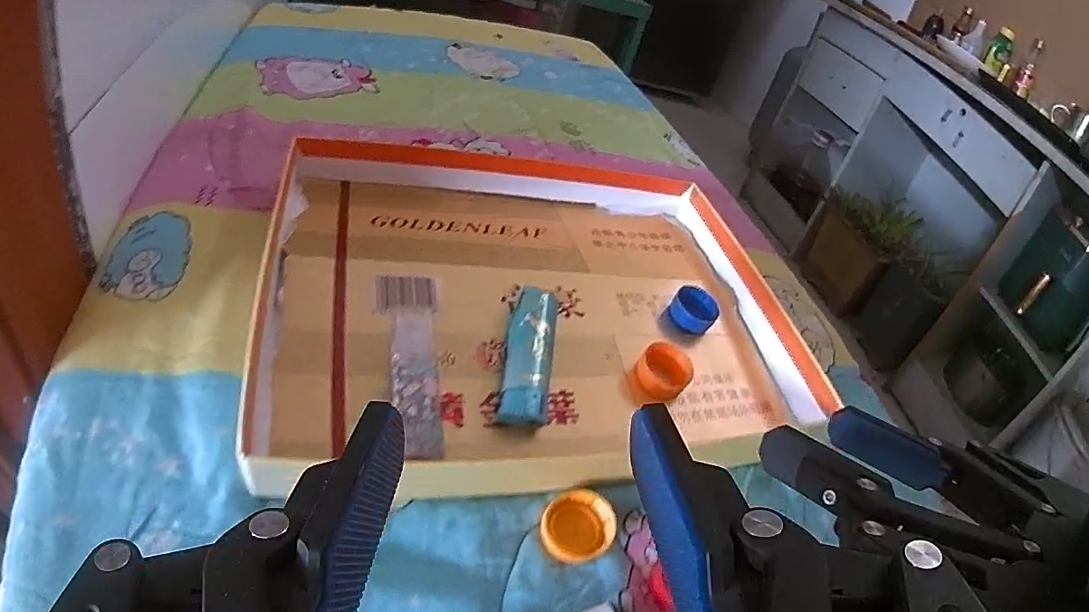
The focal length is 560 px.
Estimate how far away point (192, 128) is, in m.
0.371
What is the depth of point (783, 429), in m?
0.181
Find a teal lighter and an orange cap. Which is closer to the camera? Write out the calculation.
Teal lighter: at (530, 357), depth ≈ 26.8 cm
Orange cap: at (663, 370), depth ≈ 29.8 cm
Compare the depths: 26.8 < 29.8
Closer to the camera: teal lighter
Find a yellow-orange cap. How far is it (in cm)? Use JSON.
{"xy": [577, 526], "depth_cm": 21.6}
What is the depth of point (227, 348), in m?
0.236
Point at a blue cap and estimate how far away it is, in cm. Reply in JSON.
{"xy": [688, 309], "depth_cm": 34.2}
